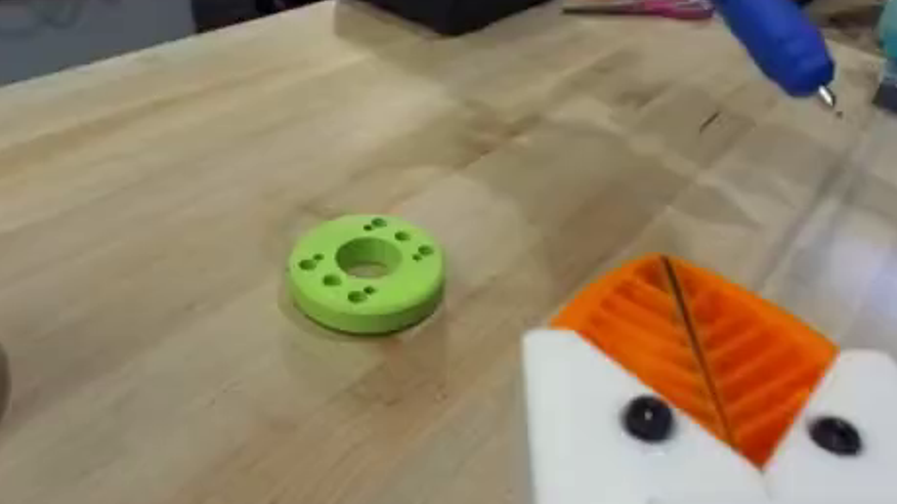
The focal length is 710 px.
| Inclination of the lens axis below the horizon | 38 degrees |
